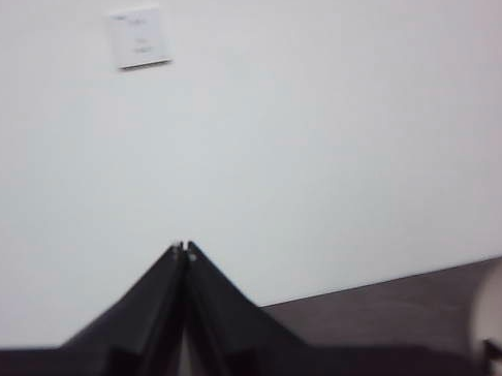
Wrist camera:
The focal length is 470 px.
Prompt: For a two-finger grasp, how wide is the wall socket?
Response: roughly 0.09 meters

